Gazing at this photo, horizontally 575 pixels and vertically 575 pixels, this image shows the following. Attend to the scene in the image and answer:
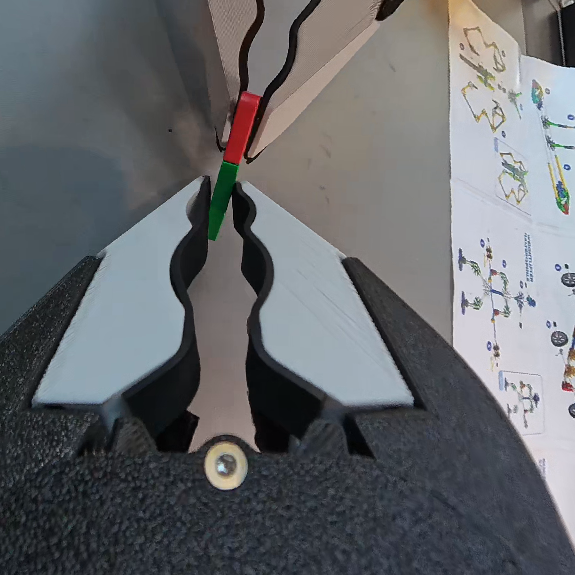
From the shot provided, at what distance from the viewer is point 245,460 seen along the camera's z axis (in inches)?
2.26

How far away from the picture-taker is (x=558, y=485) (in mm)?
381

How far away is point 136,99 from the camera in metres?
0.14

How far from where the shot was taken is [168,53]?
0.14 metres

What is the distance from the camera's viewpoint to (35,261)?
0.375ft

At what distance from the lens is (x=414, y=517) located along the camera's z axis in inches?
2.21

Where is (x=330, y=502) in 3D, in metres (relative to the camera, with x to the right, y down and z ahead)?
(0.004, 0.026, 0.056)

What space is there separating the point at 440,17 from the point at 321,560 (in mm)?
380

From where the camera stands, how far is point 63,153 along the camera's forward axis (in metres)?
0.12

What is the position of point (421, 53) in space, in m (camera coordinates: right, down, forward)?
(0.099, -0.182, 0.282)

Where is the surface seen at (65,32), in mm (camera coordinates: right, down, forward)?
(-83, -96, 115)

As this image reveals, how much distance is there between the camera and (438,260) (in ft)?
0.94

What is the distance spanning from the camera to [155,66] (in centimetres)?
14.0

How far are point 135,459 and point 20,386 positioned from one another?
2.7 centimetres

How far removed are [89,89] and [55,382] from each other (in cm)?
11.4

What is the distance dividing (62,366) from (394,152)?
0.24 meters
